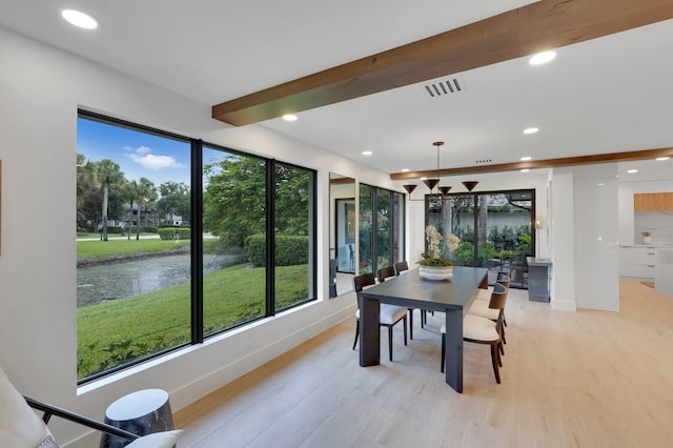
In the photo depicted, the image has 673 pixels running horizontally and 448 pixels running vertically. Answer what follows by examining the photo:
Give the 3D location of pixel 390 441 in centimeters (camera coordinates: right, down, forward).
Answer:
(37, 150, 208)

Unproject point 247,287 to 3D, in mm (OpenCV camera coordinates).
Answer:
(-991, 710, 3355)

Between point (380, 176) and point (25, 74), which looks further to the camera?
point (380, 176)

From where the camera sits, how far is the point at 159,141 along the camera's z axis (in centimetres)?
254

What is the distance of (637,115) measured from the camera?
9.70 ft

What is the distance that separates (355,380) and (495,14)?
296 cm

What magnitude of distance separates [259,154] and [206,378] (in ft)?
7.43

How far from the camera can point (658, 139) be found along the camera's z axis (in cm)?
375

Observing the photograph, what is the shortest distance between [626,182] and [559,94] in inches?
300

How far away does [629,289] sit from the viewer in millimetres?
6703

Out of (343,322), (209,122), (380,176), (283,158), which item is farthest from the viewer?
(380,176)

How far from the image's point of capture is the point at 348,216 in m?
5.21

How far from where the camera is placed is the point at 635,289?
22.0 feet

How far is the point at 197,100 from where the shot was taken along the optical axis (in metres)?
2.63

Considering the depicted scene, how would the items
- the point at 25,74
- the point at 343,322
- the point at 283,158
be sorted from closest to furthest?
1. the point at 25,74
2. the point at 283,158
3. the point at 343,322

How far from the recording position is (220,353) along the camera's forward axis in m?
2.82

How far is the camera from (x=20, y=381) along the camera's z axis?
1698mm

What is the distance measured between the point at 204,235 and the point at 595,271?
6259mm

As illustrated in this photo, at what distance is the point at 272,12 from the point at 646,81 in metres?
2.74

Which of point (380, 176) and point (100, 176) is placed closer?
point (100, 176)

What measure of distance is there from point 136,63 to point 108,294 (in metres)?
1.66

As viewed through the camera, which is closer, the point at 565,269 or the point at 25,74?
the point at 25,74

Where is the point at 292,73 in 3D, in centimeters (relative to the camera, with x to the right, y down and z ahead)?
(-31, -106, 211)
